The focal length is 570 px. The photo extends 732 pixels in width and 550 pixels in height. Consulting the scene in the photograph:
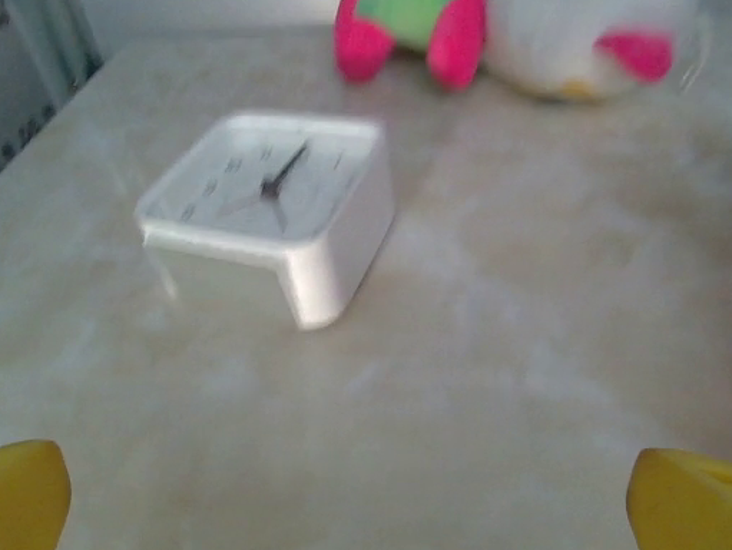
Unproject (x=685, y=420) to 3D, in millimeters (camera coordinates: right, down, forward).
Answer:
(101, 46, 181)

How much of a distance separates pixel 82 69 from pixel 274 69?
0.614ft

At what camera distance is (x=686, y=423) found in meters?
0.181

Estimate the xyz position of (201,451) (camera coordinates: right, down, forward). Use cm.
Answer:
(-5.5, 5.9, 18.4)

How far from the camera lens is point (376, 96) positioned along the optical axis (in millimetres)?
345

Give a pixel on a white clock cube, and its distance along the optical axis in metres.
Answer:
[272,208], 0.220 metres

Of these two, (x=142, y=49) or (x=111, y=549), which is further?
(x=142, y=49)

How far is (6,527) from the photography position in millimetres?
78

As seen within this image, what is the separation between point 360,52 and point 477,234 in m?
0.155

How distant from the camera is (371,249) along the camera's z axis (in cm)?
23.5

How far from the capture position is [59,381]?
0.686ft

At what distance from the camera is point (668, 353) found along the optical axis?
199mm

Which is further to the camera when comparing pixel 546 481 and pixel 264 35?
pixel 264 35

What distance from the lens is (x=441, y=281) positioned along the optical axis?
0.760 ft

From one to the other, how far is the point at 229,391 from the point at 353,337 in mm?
49

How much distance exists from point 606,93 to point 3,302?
30.7cm

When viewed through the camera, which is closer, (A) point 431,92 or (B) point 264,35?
(A) point 431,92

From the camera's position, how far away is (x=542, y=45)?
0.275 metres
